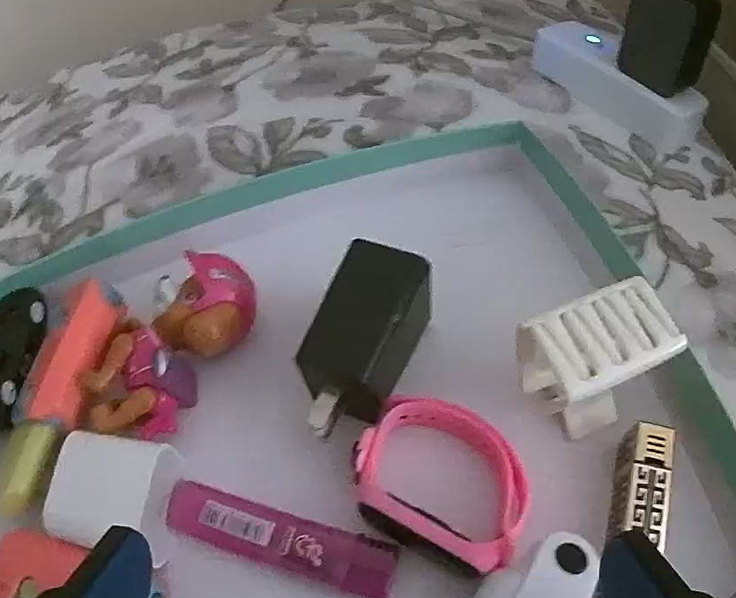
[INFO] depth at the point at [154, 37]: 44.9 centimeters
[INFO] depth at the teal-rimmed white tray at pixel [591, 210]: 21.8 centimeters
[INFO] the gold patterned box at pixel [639, 483] or the black adapter at pixel [666, 32] farther away: the black adapter
[INFO] the white power strip at pixel [618, 80] range from camera: 28.6 centimeters
[INFO] line length the pink watch at pixel [442, 495] to the gold patterned box at pixel [639, 483]: 6.8 centimeters
[INFO] 3D dist the point at [556, 584] to the black charger at pixel [367, 330]: 9.7 centimeters
[INFO] est. distance the teal-rimmed white tray at pixel [591, 210] to the purple tube at pixel [286, 541]: 17.9 centimeters
